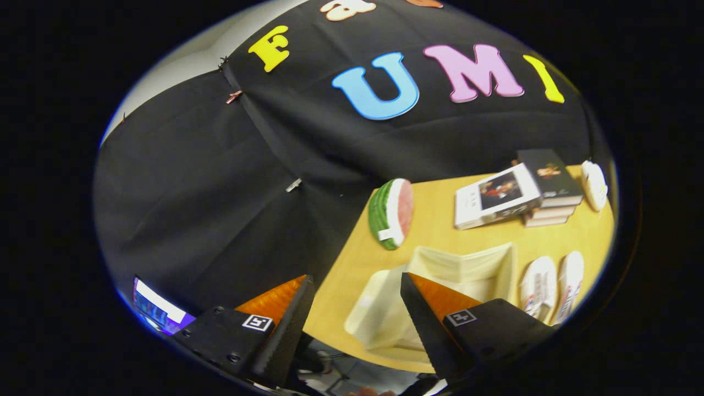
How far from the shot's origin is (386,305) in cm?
39.2

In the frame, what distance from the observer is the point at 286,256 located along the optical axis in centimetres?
86.5

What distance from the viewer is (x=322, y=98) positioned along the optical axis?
68.1 cm

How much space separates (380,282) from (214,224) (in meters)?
0.735

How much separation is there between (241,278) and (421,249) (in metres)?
0.795

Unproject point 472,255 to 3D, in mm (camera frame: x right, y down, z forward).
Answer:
(204, 102, 259)

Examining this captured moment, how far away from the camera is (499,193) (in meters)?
0.406

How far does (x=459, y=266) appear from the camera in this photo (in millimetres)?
284

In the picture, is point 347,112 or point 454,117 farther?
point 347,112

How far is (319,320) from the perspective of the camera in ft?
1.487

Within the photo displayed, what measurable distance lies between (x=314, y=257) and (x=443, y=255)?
2.760 ft

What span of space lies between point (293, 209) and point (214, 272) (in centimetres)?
58.3

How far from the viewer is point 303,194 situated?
1.018 m

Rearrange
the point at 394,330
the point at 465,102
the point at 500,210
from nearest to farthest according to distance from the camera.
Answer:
the point at 394,330 → the point at 500,210 → the point at 465,102

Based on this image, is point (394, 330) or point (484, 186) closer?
point (394, 330)

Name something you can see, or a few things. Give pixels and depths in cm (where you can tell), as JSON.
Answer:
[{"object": "storage box", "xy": [467, 269], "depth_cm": 28.4}, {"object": "lit screen", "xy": [157, 311]}, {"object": "wooden bench", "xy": [434, 214], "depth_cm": 60.6}]

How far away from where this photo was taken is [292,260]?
0.881 metres

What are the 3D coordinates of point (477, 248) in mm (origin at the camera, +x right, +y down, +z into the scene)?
(338, 138, 409)
